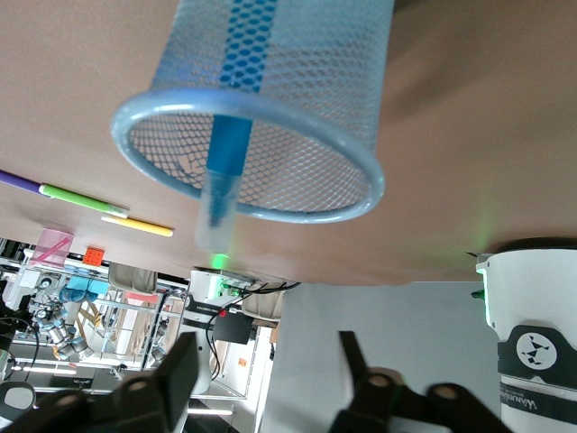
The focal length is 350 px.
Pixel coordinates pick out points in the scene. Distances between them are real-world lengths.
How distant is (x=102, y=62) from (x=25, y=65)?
0.225ft

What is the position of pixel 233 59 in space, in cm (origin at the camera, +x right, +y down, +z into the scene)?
(-1.5, -4.2, 9.2)

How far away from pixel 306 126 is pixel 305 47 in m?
0.027

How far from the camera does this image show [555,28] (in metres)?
0.150

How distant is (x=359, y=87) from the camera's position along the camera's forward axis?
0.339 feet

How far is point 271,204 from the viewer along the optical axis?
6.38 inches

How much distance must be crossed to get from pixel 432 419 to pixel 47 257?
1.160 m

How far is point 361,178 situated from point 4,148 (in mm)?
485

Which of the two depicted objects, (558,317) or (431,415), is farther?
(558,317)

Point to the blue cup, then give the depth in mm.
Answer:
(306,54), 96 mm

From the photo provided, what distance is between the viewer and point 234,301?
1.241 meters

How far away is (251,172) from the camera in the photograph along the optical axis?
16.0 centimetres

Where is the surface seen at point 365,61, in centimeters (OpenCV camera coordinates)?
(2.3, -4.8, 10.7)

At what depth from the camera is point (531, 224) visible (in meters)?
0.354

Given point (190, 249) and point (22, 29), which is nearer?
point (22, 29)

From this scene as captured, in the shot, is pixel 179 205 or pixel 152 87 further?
pixel 179 205

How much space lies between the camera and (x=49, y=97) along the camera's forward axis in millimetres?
286

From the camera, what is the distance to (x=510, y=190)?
295 mm
